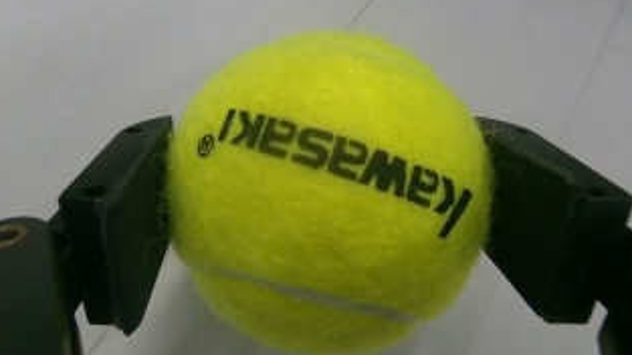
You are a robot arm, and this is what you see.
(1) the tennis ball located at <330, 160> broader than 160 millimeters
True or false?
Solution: False
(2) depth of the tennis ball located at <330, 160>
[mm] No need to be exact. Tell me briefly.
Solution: Its depth is about 76 millimeters.
